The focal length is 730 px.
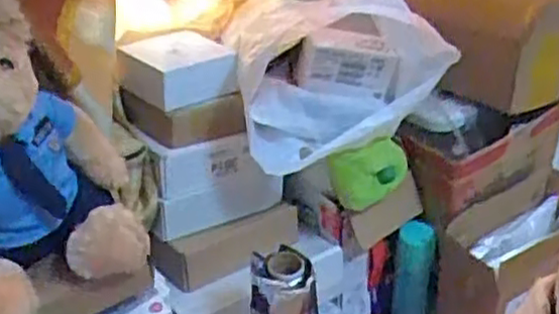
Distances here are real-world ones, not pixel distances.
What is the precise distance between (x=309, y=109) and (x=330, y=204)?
0.390 ft

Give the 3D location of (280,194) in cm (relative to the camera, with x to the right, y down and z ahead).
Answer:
(0.0, 4.3, 85.3)

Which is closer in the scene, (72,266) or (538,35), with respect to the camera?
(72,266)

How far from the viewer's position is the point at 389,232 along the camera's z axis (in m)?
0.881

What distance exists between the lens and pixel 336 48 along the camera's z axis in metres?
0.798

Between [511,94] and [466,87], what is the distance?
10.5cm

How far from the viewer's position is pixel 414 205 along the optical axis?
33.61 inches

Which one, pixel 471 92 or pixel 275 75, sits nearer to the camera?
pixel 275 75

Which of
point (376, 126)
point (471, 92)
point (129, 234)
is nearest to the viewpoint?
point (129, 234)

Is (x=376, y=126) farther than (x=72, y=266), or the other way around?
(x=376, y=126)

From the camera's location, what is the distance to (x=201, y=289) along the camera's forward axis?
0.792m

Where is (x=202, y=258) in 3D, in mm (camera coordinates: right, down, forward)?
(-87, 115, 825)

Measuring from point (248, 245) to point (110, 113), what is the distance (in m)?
0.222

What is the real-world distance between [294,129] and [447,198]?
0.198 metres

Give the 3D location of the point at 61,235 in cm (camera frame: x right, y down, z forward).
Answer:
(-18.4, 6.6, 60.7)

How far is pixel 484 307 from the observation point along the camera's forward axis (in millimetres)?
831

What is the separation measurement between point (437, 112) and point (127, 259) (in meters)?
0.416

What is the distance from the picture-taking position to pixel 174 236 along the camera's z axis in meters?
0.799

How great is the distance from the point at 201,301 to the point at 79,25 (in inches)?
13.22

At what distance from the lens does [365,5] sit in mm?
697

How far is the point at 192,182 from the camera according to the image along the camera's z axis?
0.791 metres

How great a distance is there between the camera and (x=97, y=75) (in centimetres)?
78.8

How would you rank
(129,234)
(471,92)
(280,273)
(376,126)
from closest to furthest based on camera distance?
(129,234) < (280,273) < (376,126) < (471,92)
